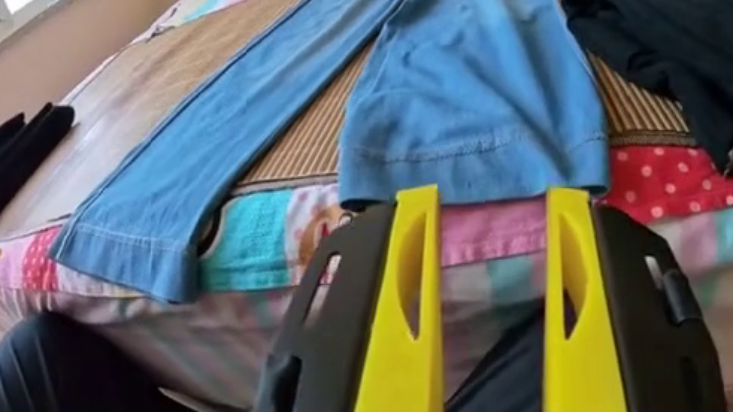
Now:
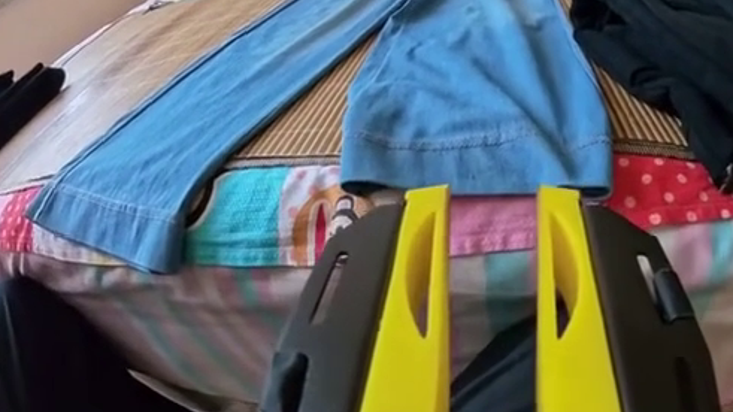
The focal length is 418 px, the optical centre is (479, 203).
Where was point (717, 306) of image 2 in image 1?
[728, 290]
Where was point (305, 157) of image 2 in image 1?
[306, 177]
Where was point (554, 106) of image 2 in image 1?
[549, 104]
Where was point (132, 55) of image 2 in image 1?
[138, 85]
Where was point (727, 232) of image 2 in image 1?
out of view
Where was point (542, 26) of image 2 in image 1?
[536, 18]
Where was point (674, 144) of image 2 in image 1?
[674, 130]
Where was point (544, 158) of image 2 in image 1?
[539, 160]
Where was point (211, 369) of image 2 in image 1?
[240, 386]
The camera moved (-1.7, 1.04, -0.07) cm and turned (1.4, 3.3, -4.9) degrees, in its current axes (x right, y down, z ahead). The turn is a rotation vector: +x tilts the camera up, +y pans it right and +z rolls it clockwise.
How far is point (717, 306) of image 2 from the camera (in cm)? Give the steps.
Match in image 1: (728, 290)
Lens distortion: too large to triangulate
Depth ≈ 27.1 cm
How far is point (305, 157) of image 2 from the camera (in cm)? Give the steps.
Match in image 1: (306, 177)
Lens distortion: too large to triangulate
Depth ≈ 29.4 cm
